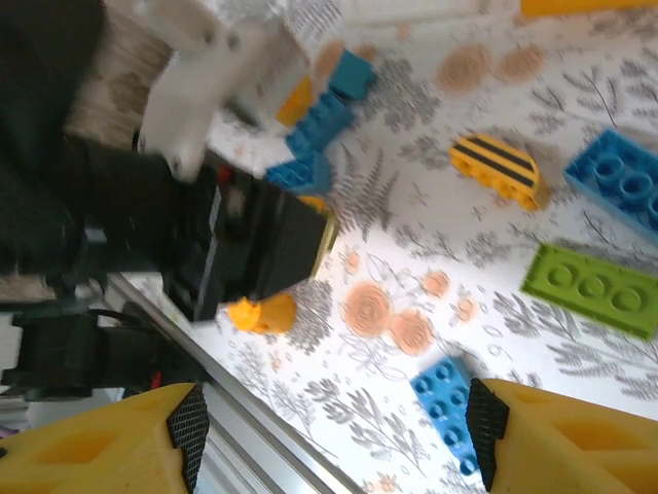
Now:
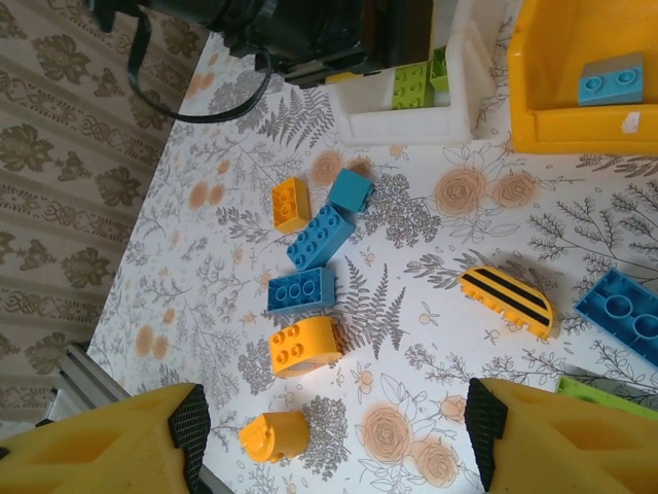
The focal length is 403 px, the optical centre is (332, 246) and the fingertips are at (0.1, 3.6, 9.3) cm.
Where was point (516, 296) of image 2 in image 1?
[504, 161]
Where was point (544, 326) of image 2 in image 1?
[528, 189]
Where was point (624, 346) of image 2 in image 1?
[610, 212]
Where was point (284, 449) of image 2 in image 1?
[269, 321]
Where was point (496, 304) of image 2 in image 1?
[484, 172]
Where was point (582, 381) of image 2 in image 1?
[562, 248]
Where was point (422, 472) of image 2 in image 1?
[398, 343]
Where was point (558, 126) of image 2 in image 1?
out of view
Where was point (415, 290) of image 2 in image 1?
[408, 173]
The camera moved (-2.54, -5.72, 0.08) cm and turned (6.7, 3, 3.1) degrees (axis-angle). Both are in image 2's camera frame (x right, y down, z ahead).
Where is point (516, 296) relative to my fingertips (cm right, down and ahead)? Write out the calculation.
In image 1: (504, 161)
Lens distortion: small
Without the rotation = (504, 161) rotated by (-6.7, -3, -3.1) degrees = (473, 202)
Disparity in y = 202 - 296 = -94 px
Pixels from centre = 202 - 246 = -44 px
Depth = (focal length × move down - pixels from centre × move ahead) / disparity = (403 × (-5.72) - (-44) × 0.08) / (-94) = (-2305.16 - (-3.52)) / (-94) = -2301.64 / (-94) = 24.5 cm
Right of the camera ≈ 11.4 cm
Down from the camera ≈ 3.1 cm
From the fingertips = (right, down, depth) - fingertips = (11.4, 3.1, 24.5) - (0.1, 3.6, 9.3) = (11.3, -0.5, 15.2) cm
Between the fingers? no
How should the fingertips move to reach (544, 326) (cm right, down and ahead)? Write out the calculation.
In image 1: (528, 189)
Lens distortion: small
Without the rotation = (528, 189) rotated by (-6.7, -3, -3.1) degrees = (499, 228)
Disparity in y = 228 - 326 = -98 px
Pixels from centre = 228 - 246 = -18 px
Depth = (focal length × move down - pixels from centre × move ahead) / disparity = (403 × (-5.72) - (-18) × 0.08) / (-98) = (-2305.16 - (-1.44)) / (-98) = -2303.72 / (-98) = 23.5 cm
Right of the camera ≈ 12.5 cm
Down from the camera ≈ 4.7 cm
From the fingertips = (right, down, depth) - fingertips = (12.5, 4.7, 23.5) - (0.1, 3.6, 9.3) = (12.4, 1.1, 14.2) cm
Between the fingers? no
